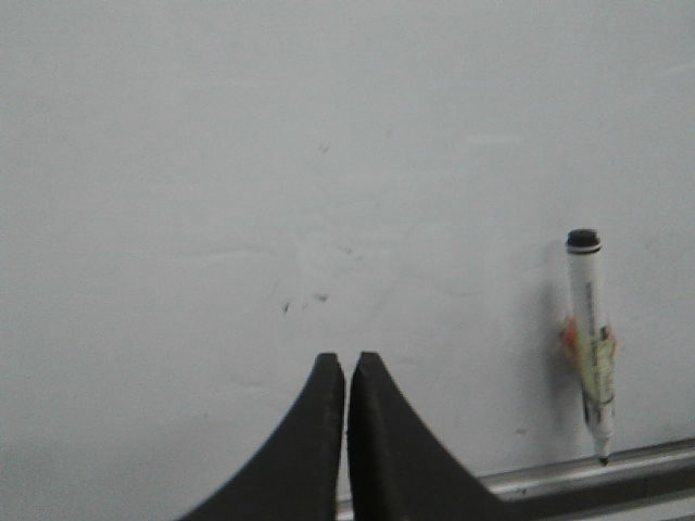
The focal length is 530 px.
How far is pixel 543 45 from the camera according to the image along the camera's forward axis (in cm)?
23.4

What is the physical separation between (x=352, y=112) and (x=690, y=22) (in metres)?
0.164

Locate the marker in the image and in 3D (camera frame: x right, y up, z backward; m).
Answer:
(592, 342), at (0.115, -0.049, -0.254)

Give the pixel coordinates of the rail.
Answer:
(608, 468)

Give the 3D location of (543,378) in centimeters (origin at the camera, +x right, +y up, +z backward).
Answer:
(9.9, -7.0, -27.2)

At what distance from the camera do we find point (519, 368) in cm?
26.6

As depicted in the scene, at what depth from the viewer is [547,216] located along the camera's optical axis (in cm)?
25.1

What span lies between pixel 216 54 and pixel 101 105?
0.048 m

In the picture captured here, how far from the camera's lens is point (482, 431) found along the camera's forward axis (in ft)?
0.886

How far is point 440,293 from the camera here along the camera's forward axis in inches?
9.77

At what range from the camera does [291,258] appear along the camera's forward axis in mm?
229

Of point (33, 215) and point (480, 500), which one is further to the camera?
point (33, 215)

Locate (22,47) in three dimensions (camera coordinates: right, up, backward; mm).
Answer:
(-119, 70, -198)

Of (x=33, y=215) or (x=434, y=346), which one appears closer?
(x=33, y=215)

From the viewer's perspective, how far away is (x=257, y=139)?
217mm

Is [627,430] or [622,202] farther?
[627,430]

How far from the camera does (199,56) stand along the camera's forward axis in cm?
20.8

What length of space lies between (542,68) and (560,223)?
0.232 ft

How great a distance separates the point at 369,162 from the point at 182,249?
3.37 inches
